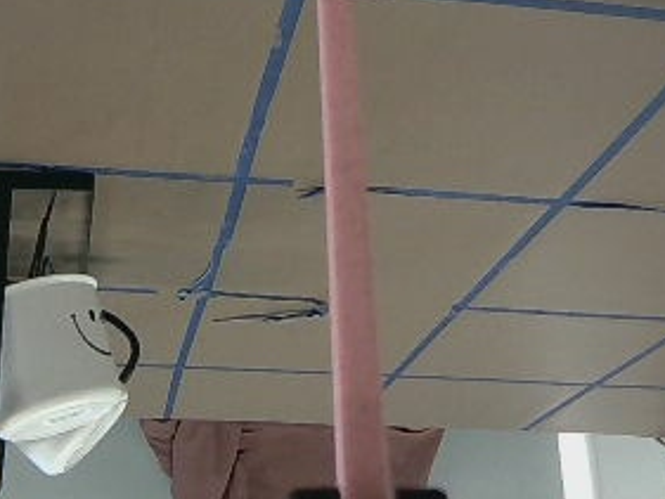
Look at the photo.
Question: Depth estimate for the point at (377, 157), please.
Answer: 73.0 centimetres

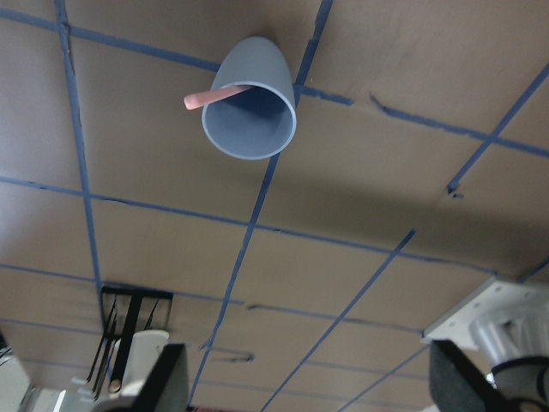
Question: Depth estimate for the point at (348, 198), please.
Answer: 55.0 centimetres

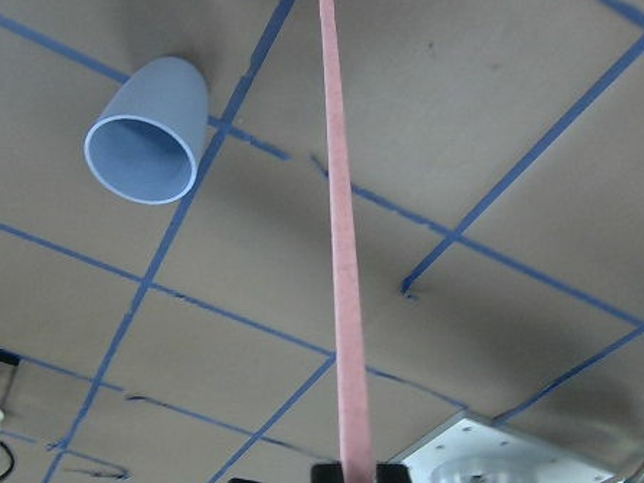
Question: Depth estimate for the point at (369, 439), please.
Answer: 15.7 centimetres

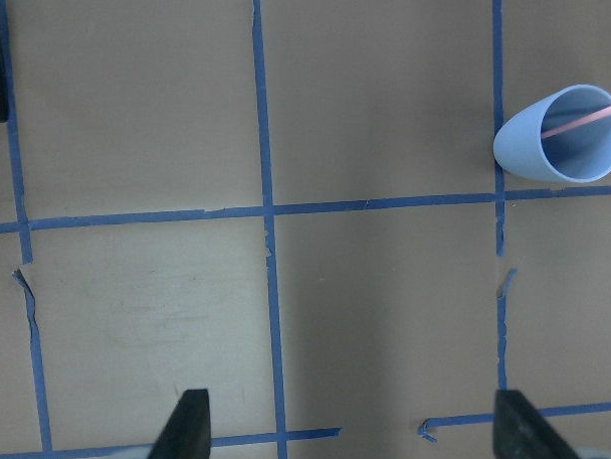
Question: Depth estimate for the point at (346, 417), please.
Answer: 48.9 centimetres

